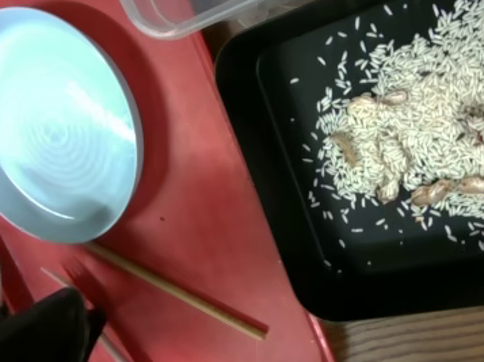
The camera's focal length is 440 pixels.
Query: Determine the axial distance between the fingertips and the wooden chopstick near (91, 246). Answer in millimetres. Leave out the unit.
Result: 232
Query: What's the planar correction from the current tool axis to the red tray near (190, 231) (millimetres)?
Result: 83 left, 127 down
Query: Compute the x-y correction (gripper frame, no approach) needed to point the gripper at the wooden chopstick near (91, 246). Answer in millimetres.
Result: 176 left, 158 down
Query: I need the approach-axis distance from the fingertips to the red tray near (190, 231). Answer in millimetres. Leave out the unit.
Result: 210
